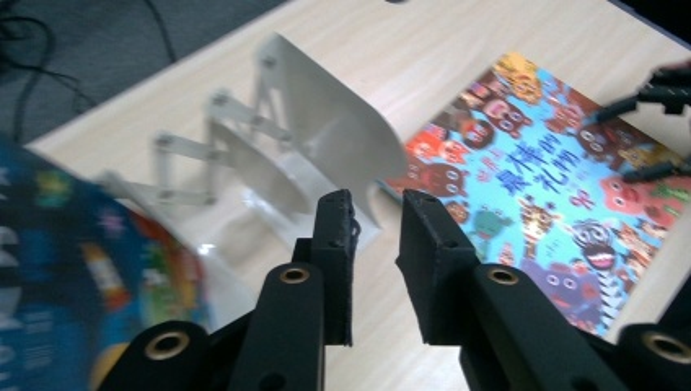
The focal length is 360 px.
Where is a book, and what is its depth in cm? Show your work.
Position in the image: (522, 166)
Edges: (442, 111), (662, 266)
Size in the image = sqrt((662 - 442)^2 + (266 - 111)^2) = 269 px
True size ≈ 29.1 cm
Distance from the camera = focal length * true size / size in the image = 360 * 29.1 / 269 = 38.9 cm
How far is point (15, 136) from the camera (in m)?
1.16
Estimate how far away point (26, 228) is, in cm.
15.7
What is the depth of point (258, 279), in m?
0.36
